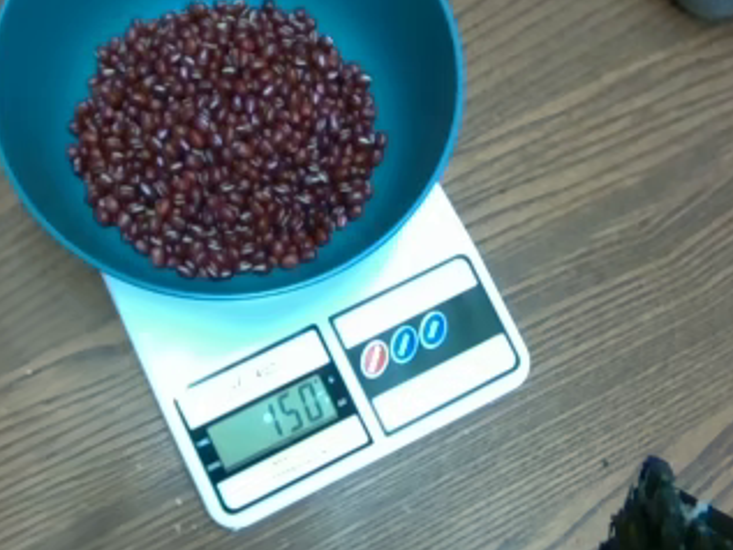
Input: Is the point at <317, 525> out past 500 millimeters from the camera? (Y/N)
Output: N
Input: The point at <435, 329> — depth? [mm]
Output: about 334 millimeters
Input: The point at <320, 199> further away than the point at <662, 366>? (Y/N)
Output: N
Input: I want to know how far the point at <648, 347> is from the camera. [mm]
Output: about 366 millimeters
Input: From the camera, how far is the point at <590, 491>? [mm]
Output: about 347 millimeters
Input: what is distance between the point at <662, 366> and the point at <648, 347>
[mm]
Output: about 10 millimeters
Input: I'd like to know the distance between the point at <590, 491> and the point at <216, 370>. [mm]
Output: about 173 millimeters
